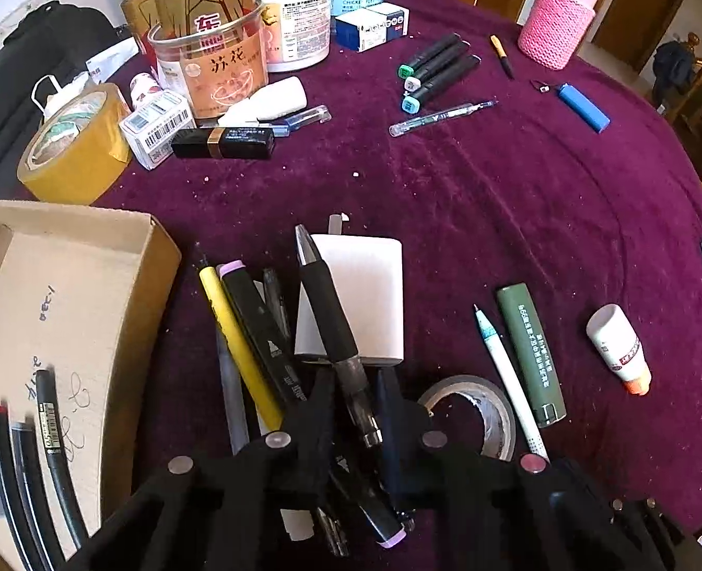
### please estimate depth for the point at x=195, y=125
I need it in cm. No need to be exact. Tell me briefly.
It's about 20 centimeters away.

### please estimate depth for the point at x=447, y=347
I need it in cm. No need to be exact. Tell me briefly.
It's about 16 centimeters away.

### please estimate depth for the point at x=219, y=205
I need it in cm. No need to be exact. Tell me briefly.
It's about 18 centimeters away.

